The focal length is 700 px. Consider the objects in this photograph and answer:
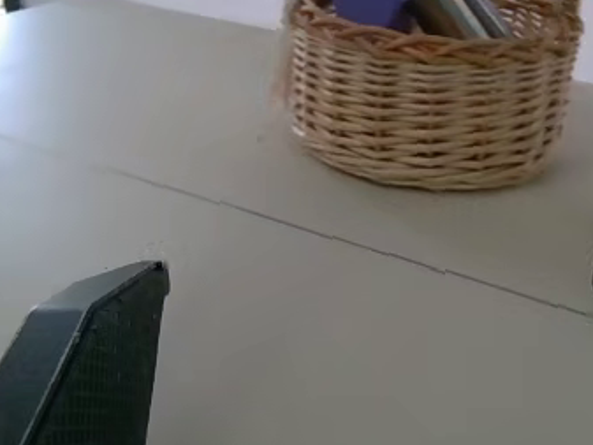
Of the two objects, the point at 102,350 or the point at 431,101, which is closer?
the point at 102,350

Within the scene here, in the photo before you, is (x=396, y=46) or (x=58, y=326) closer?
(x=58, y=326)

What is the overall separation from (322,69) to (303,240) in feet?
0.361

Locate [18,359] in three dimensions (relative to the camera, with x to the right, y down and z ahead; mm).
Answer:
(-27, 14, 69)

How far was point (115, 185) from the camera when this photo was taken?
477mm

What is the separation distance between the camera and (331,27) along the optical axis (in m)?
0.426

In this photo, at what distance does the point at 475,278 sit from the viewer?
385mm

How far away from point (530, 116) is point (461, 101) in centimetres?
5.4

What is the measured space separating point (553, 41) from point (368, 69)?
0.396 ft

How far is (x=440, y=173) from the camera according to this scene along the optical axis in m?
0.439

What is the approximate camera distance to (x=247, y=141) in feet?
1.771

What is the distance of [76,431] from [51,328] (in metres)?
0.012

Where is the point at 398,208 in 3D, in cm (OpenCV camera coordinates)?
(6.7, -0.9, 45.3)

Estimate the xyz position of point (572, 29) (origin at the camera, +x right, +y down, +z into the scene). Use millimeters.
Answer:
(184, -129, 456)

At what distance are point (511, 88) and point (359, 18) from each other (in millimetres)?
116

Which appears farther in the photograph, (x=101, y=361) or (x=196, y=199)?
(x=196, y=199)

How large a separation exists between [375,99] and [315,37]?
56 millimetres

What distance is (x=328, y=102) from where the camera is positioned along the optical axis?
451mm

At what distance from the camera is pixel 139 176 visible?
48.7 centimetres

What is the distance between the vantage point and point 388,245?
0.417 m

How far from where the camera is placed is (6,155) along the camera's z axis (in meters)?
0.514
